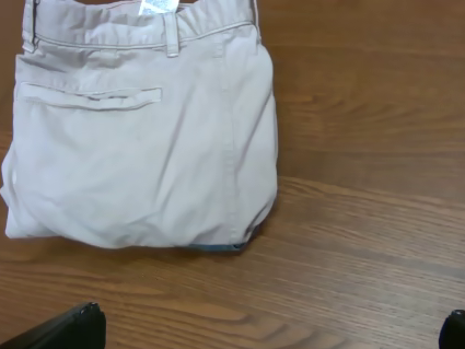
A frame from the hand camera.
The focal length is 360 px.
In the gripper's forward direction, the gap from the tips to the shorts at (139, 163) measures 23.0 cm.
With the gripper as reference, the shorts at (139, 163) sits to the left.
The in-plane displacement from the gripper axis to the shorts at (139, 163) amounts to 12.3 cm left and 4.1 cm down.
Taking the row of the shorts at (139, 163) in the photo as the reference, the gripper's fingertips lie below it.
